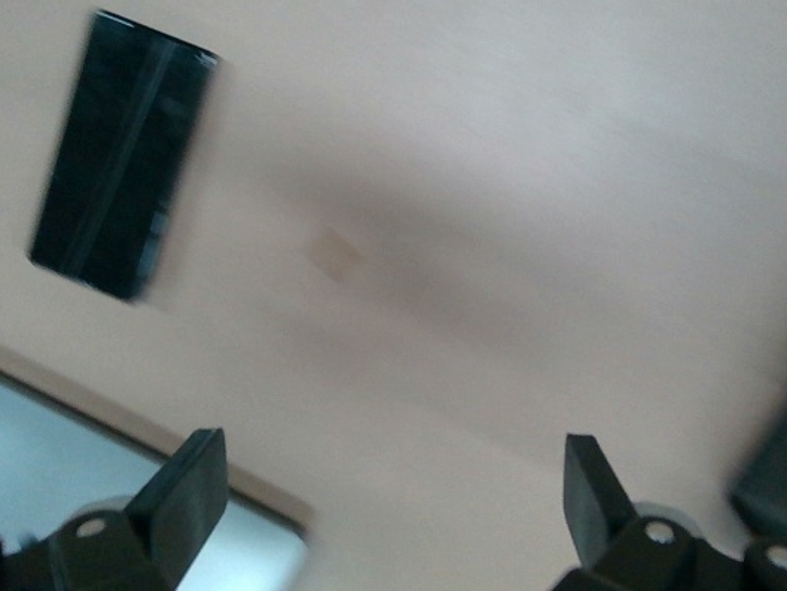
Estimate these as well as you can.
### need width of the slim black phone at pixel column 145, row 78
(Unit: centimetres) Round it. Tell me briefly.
I'd put it at 7 cm.

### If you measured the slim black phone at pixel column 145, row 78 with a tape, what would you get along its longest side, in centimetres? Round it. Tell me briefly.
Approximately 16 cm.

